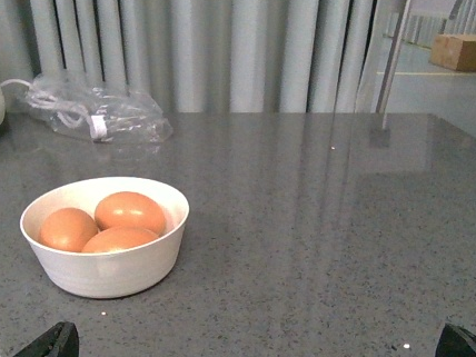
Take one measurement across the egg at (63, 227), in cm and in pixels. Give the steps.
Actual size ≈ 3.7 cm
Edge pixels: (44, 221), (91, 237)
Size in the image = √((91 − 44)² + (237 − 221)²) = 50 px
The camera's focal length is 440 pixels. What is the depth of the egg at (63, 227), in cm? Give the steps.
Distance from the camera = focal length × actual size ÷ size in the image = 440 × 3.7 ÷ 50 = 32.6 cm
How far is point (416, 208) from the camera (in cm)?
43.8
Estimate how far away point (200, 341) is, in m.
0.277
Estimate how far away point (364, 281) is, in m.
0.333
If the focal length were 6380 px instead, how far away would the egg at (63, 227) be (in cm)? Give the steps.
Distance from the camera = focal length × actual size ÷ size in the image = 6380 × 3.7 ÷ 50 = 472.1 cm
